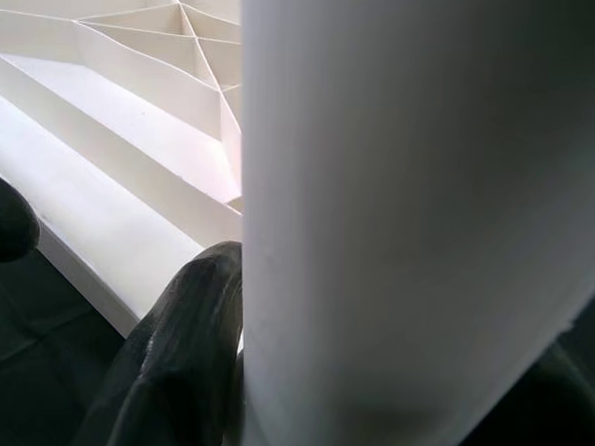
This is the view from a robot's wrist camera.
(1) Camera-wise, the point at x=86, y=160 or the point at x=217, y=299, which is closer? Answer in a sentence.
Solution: The point at x=217, y=299 is nearer the lens.
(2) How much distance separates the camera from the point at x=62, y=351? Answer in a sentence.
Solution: That's 14.6 cm.
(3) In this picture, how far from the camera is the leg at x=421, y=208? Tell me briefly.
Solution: About 5.2 cm from the camera.
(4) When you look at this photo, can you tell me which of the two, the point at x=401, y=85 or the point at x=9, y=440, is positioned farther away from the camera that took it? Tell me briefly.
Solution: The point at x=9, y=440.
